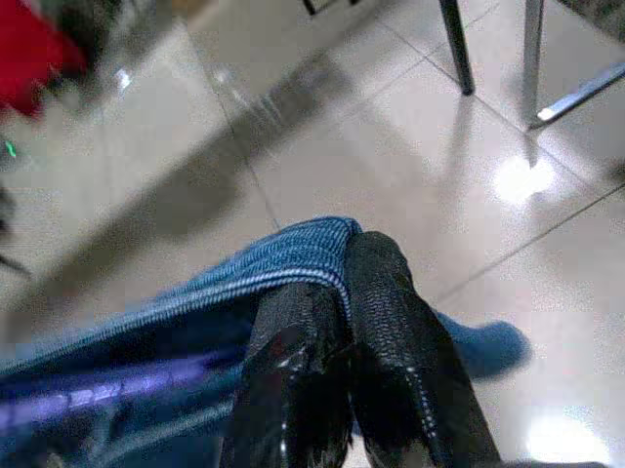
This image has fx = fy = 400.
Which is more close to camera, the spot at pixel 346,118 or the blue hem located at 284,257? the blue hem located at 284,257
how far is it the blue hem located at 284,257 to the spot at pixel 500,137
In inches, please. ~33.2 inches
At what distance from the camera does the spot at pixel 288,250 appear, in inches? ~3.4 inches
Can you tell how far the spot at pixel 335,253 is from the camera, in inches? ~3.3 inches
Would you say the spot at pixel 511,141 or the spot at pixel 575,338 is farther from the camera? the spot at pixel 511,141
